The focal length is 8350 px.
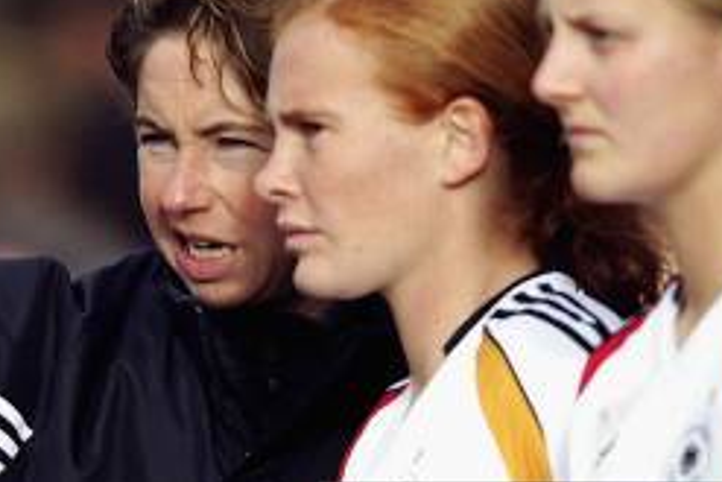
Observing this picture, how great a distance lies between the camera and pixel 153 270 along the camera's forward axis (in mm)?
10232

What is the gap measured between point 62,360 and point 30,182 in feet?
38.1

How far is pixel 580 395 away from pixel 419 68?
490mm

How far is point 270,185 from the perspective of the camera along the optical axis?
9.25 meters

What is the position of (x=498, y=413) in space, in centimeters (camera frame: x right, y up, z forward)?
(15, -18, 887)

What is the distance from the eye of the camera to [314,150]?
9184 mm

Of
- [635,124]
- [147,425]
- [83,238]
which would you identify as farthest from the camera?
[83,238]

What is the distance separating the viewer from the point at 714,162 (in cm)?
842

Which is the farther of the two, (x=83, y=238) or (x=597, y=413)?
(x=83, y=238)

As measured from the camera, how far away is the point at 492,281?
921 cm

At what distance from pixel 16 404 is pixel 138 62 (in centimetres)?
43

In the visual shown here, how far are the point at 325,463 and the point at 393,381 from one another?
0.46 feet

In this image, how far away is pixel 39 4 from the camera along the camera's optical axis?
3156cm

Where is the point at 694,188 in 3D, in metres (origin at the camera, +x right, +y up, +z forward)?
(0.34, 0.05, 8.44)

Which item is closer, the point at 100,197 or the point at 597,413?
the point at 597,413

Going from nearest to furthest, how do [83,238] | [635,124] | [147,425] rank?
1. [635,124]
2. [147,425]
3. [83,238]

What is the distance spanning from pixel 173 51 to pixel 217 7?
10 centimetres

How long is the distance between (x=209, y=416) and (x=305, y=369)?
18 centimetres

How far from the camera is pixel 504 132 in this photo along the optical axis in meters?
9.17

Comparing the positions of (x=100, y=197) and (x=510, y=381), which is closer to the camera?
(x=510, y=381)

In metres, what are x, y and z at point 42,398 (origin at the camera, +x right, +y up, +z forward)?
(-0.38, -0.19, 9.95)

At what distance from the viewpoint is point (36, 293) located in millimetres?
10095

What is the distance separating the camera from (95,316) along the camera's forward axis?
33.1 ft
